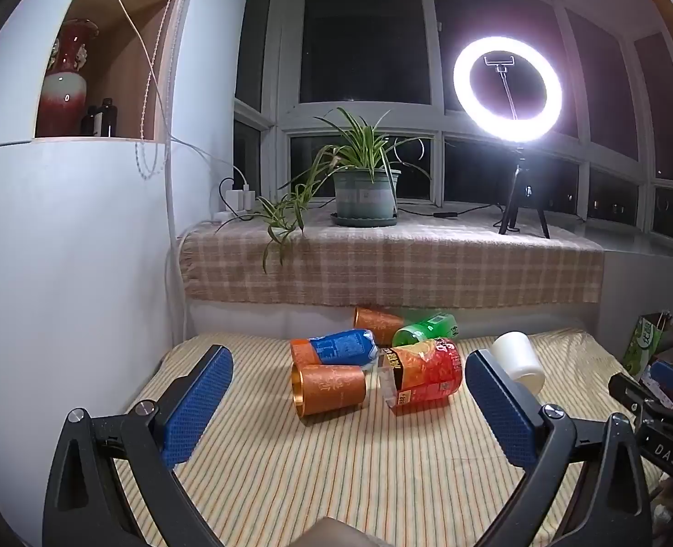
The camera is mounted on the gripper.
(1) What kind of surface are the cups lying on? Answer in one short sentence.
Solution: They are lying on a surface covered with striped cloth.
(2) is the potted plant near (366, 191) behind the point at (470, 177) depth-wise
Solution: no
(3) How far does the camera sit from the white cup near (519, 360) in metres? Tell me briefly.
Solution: 0.310 m, roughly.
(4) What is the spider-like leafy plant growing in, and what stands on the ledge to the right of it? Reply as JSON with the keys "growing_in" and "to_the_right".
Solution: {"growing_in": "a pot", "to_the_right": "a lit ring light on a tripod"}
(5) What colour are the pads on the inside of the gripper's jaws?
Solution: Dark blue
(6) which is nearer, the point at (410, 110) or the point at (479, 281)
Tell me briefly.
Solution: The point at (479, 281), it seems.
